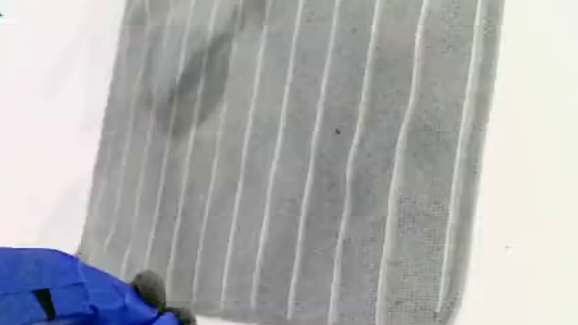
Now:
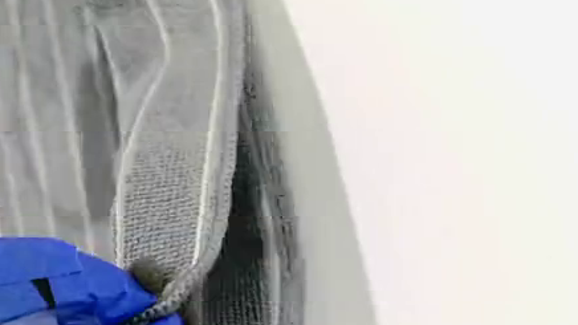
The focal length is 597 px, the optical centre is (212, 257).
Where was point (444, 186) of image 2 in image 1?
out of view
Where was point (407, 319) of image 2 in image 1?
[544, 240]
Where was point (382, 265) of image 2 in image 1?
[532, 190]
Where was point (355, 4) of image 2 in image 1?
out of view
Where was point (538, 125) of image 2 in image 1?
out of view
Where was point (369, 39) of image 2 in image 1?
out of view
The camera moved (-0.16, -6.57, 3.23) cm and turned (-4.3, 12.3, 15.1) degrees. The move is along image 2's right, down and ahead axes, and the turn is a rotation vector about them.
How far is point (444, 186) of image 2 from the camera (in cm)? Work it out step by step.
Match in image 1: out of view, so can't triangulate
Depth by eye ~ 18.4 cm
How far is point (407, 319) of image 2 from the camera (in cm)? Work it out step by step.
Match in image 1: (544, 240)
Lens distortion: small
Corrected for the turn = (544, 240) rotated by (4.3, -12.3, -15.1) degrees = (376, 135)
Disparity in y = 135 - 319 = -184 px
Pixels from centre = 135 - 257 = -122 px
Depth = (focal length * move down - pixels from centre * move ahead) / disparity = (597 * (-6.57) - (-122) * 3.23) / (-184) = (-3922.29 - (-394.06)) / (-184) = -3528.23 / (-184) = 19.2 cm
